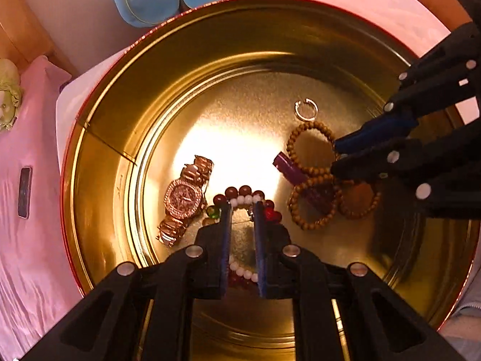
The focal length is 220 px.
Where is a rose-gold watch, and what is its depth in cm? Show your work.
Pixel: (183, 199)
Endpoints: (167, 186), (200, 212)
Size in pixels = √((200 - 167)² + (212 - 186)²) = 42 px
Physical size ≈ 3.1 cm
Depth = focal length · physical size / size in pixels = 220 · 3.1 / 42 = 16.2 cm
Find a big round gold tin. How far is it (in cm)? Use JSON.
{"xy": [180, 55], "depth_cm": 16.0}
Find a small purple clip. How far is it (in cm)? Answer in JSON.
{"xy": [288, 167], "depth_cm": 17.0}
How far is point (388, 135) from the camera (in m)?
0.10
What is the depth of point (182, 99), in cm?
18.9
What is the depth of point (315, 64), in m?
0.20
